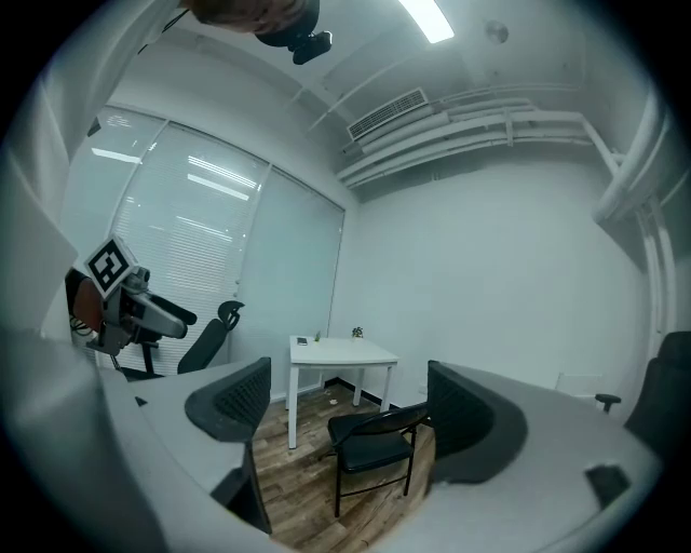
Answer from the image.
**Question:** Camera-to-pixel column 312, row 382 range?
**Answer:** 1.82 metres

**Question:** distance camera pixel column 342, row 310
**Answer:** 2.14 metres

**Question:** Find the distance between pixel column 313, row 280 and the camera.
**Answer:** 1.84 metres

